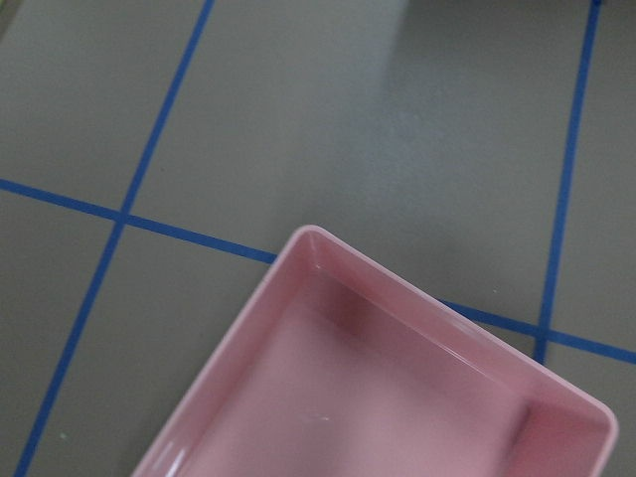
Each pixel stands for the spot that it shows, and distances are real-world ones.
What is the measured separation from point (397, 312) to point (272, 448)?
154 mm

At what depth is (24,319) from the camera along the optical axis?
1.393 ft

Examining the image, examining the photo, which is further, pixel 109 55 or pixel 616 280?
pixel 109 55

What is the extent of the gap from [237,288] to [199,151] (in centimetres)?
14.6

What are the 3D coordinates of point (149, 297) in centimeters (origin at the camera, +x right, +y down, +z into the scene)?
(-15.7, 5.6, 42.5)

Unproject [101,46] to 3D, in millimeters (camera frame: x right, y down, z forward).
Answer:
(-236, -207, 497)

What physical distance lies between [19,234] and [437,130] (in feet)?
1.388

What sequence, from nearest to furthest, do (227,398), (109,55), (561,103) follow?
(227,398) → (561,103) → (109,55)

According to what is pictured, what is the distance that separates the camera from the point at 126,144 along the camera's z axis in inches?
18.36

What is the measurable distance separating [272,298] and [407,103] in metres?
0.252

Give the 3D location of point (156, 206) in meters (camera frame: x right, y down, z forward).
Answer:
(-0.159, -0.030, 0.448)

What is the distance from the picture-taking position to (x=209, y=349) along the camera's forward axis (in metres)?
0.410

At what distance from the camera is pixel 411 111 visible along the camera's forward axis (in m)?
0.465

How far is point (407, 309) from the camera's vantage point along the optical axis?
0.366 metres

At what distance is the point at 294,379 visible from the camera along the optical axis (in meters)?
0.394

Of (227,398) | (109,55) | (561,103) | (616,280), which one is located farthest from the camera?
(109,55)

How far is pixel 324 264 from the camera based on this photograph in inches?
15.67

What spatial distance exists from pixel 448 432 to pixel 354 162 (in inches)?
10.15

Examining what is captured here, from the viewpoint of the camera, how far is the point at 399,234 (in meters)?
0.432

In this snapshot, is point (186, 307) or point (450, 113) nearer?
point (186, 307)

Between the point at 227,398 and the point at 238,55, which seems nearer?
the point at 227,398

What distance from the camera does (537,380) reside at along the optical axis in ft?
1.055

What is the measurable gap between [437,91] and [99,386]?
16.82 inches
